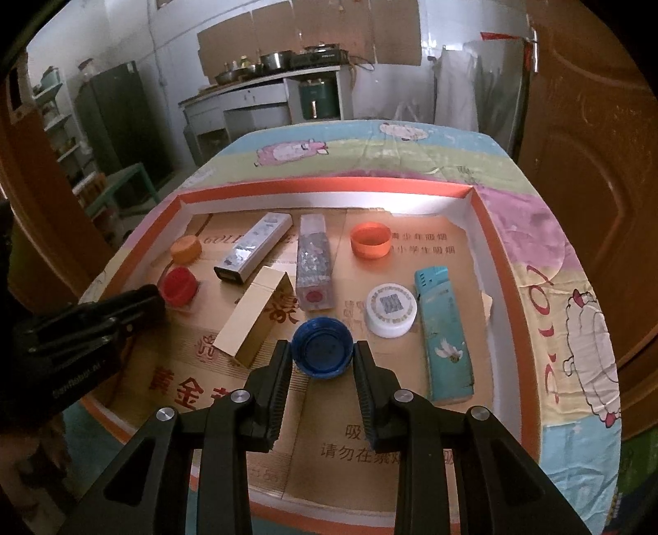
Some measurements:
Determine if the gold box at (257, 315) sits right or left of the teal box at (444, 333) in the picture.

Left.

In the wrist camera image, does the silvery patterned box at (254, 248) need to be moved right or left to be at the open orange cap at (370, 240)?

Right.

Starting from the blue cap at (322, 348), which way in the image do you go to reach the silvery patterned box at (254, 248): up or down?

Up.

